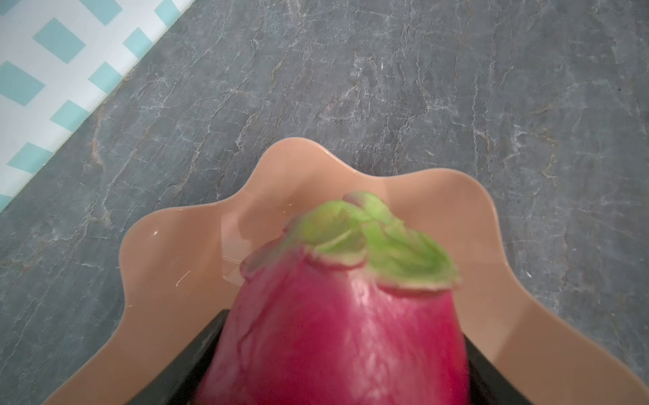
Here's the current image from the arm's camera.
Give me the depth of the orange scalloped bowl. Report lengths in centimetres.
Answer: 14 cm
